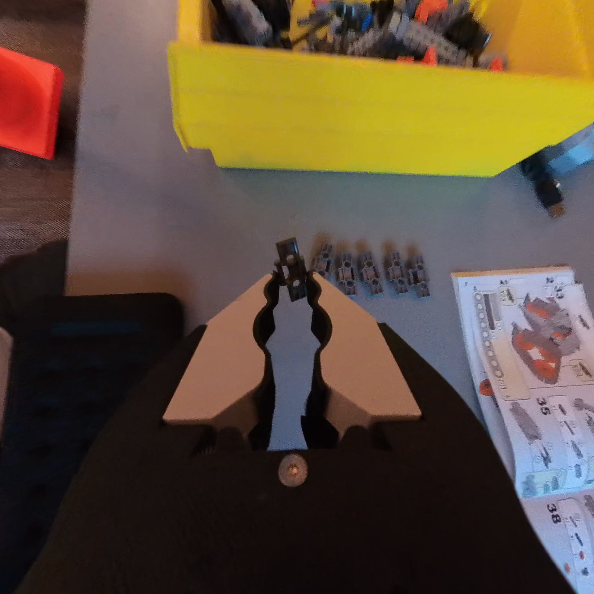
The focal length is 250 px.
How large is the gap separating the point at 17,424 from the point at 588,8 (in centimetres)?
46.6

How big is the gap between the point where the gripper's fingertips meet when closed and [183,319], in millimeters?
95

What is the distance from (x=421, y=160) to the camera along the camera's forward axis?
211 mm

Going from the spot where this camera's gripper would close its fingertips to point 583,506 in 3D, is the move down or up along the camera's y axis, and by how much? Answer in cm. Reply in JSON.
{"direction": "down", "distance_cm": 18.1}

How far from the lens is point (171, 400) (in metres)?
0.068

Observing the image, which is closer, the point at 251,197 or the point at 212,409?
the point at 212,409

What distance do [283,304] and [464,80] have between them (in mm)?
172

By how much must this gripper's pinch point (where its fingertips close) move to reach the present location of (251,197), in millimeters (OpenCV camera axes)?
(-37, -71, 58)

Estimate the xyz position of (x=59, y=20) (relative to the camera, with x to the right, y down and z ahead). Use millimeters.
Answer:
(-908, -1054, 952)

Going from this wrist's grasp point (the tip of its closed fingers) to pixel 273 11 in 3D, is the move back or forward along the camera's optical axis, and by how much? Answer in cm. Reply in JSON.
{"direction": "forward", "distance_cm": 5.7}

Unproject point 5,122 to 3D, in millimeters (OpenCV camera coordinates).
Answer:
(-896, -535, 765)

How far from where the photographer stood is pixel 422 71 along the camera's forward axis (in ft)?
0.416

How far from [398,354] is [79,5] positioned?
170.6 centimetres

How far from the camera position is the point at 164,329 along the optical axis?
6.65 inches

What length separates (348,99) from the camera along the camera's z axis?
0.471 feet

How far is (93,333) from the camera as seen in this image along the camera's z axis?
0.161 metres

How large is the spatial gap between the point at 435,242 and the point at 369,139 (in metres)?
0.108

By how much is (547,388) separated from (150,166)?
0.369 metres

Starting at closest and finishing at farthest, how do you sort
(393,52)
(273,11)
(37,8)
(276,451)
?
(276,451), (273,11), (393,52), (37,8)

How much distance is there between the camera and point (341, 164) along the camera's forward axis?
0.698ft

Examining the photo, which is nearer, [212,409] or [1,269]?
[212,409]

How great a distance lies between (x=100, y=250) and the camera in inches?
7.39

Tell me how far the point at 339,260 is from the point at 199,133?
0.136 meters

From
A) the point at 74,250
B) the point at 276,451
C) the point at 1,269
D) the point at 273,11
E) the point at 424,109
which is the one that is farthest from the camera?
the point at 1,269

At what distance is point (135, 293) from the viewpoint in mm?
174

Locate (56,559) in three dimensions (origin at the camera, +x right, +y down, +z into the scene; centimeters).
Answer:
(-4.1, 4.5, 4.2)

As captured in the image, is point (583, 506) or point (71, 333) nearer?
point (71, 333)
